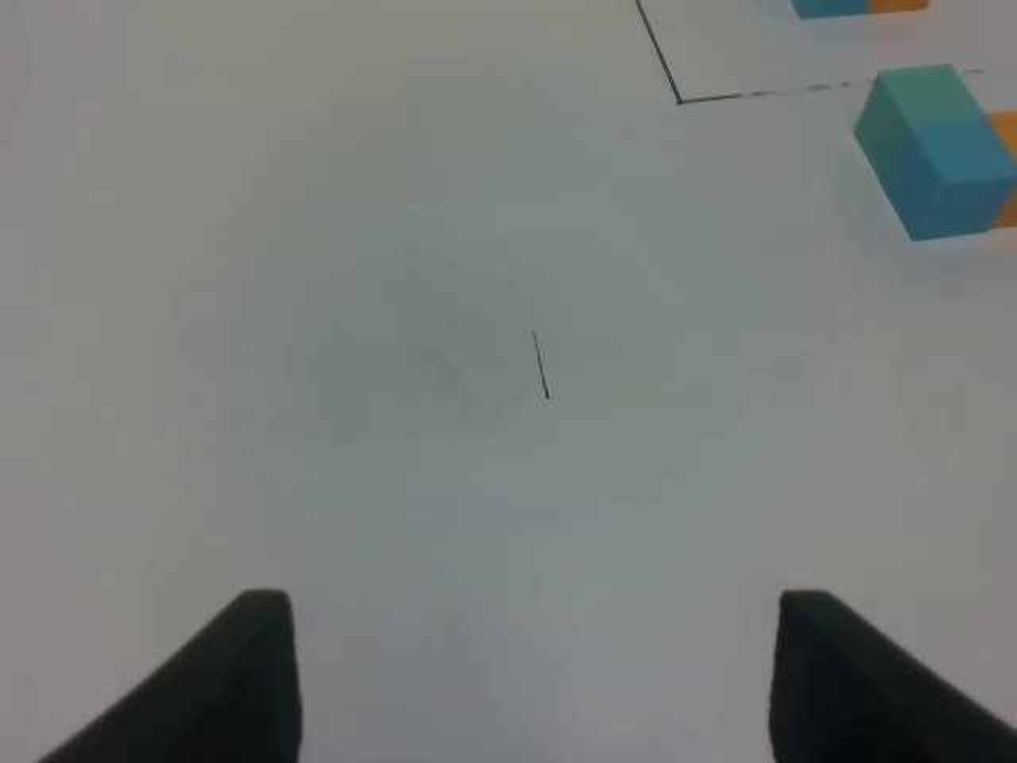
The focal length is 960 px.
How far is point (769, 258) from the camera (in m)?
0.438
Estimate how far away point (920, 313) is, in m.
0.422
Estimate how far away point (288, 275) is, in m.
0.428
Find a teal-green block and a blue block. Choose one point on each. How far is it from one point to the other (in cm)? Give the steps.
Teal-green block: pixel (930, 96), depth: about 44.5 cm
Blue block: pixel (962, 167), depth: about 42.0 cm
Offset across the image: about 3.8 cm
Depth offset = 44.5 - 42.0 = 2.5 cm
Straight-line distance = sqrt(offset across the image^2 + depth offset^2) = sqrt(3.8^2 + 2.5^2) = 4.5 cm
